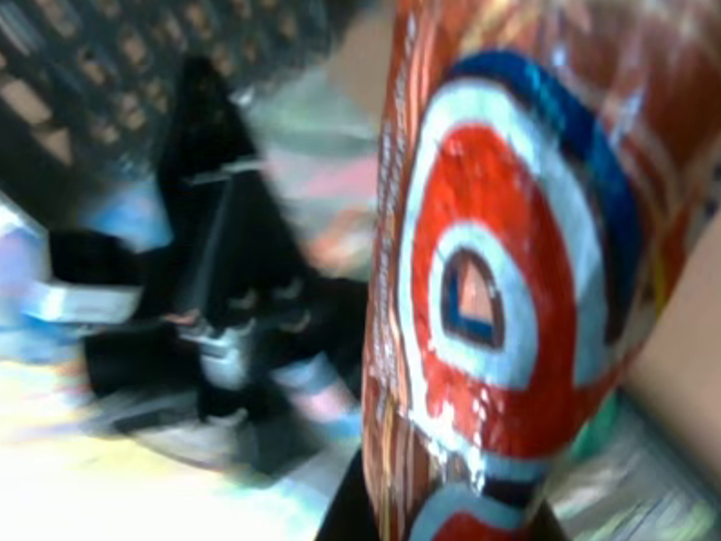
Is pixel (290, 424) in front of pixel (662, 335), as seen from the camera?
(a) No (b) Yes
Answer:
a
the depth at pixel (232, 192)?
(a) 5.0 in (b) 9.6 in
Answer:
b
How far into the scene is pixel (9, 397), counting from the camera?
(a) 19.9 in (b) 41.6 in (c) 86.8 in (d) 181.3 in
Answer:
b
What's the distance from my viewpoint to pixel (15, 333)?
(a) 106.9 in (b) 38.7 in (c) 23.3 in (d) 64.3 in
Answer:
b
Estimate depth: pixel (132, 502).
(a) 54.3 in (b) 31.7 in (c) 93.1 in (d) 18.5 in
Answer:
a
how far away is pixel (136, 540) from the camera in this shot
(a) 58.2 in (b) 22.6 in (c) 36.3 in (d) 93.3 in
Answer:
a
